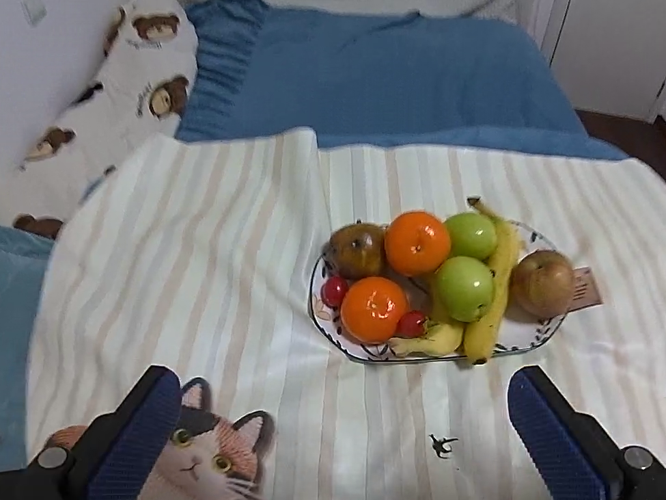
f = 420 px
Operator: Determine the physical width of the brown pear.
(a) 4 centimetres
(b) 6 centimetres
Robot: b
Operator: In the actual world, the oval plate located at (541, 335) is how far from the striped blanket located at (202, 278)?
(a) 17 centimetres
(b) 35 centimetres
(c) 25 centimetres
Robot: b
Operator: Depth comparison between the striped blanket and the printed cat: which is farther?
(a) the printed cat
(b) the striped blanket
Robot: b
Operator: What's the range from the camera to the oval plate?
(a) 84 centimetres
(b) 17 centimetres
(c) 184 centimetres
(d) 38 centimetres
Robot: d
